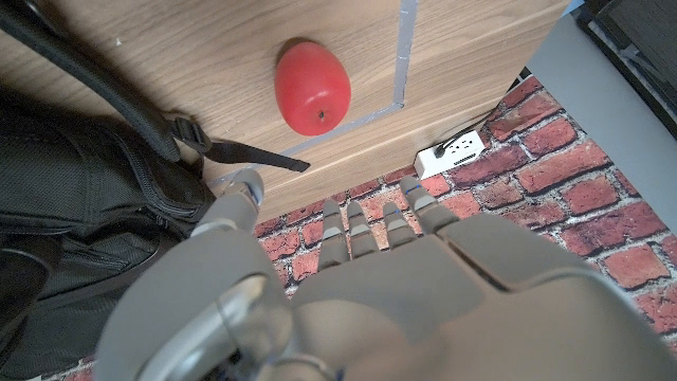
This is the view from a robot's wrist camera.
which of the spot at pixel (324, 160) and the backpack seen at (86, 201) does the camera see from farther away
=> The spot at pixel (324, 160).
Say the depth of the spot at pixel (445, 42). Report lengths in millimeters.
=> About 286 mm.
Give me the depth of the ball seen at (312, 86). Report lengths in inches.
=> About 8.1 in.
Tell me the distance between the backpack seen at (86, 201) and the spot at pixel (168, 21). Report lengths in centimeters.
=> About 15.4 cm.
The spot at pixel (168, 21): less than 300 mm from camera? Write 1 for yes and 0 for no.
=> 1
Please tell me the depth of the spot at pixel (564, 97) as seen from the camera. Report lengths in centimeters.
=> About 130.3 cm.
